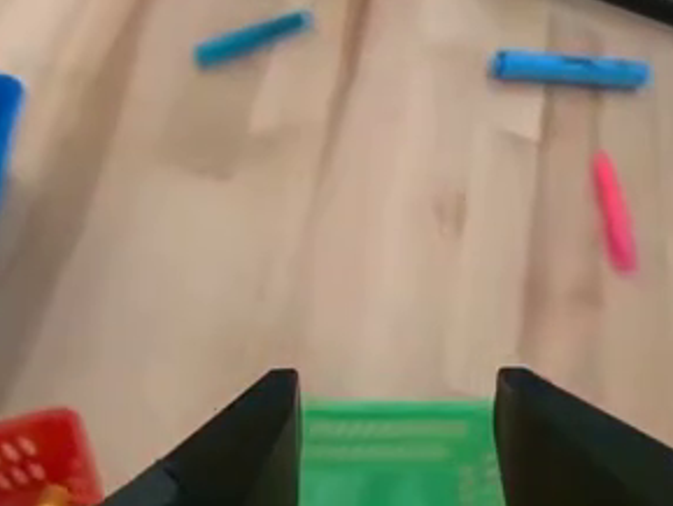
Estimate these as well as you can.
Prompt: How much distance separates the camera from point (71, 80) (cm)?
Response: ~43.4 cm

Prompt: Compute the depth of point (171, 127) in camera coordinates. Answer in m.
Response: ~0.436 m

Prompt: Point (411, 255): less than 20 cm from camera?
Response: no

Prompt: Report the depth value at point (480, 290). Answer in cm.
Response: ~43.6 cm

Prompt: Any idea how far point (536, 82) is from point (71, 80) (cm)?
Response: ~31.0 cm

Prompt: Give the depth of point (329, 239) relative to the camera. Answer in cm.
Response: ~42.7 cm

